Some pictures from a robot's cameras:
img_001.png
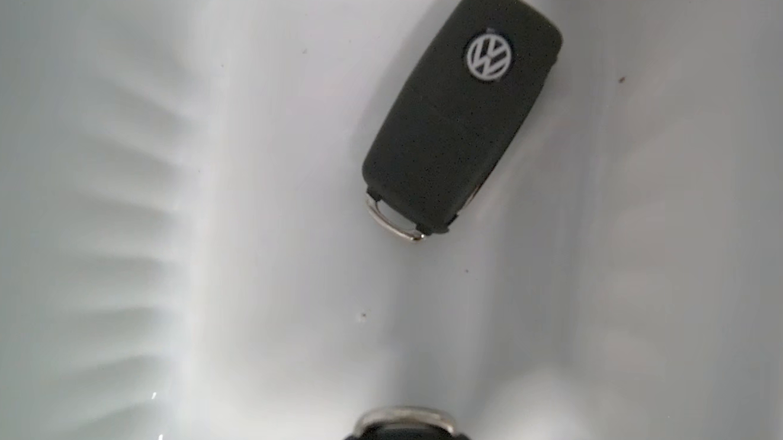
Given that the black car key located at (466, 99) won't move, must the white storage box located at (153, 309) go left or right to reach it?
right
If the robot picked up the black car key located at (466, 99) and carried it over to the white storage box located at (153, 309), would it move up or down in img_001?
down
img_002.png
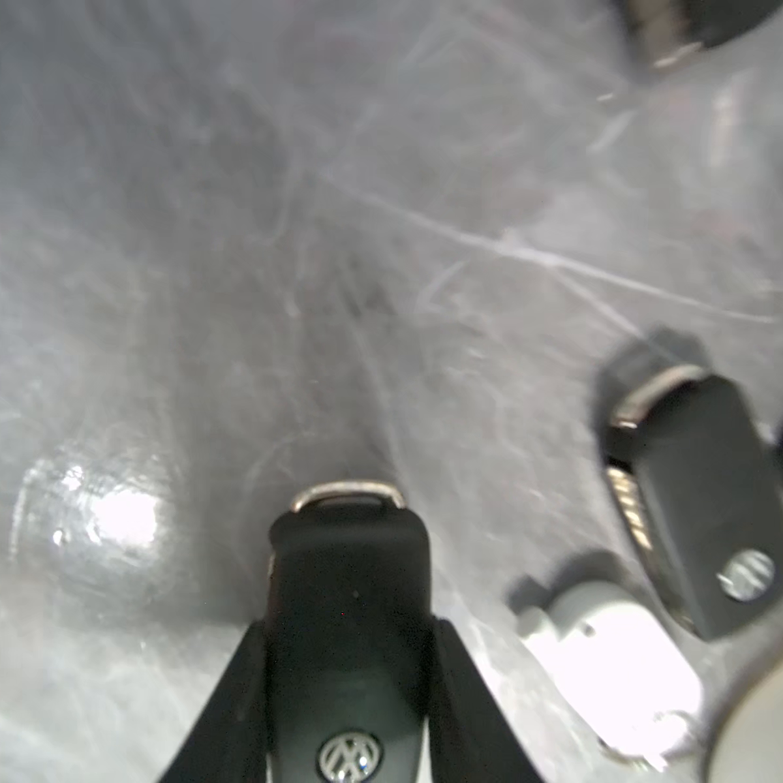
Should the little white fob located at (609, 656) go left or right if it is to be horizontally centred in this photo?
left
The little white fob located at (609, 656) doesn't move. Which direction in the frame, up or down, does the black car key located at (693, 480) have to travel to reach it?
down
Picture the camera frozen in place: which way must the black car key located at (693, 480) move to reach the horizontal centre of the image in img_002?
left
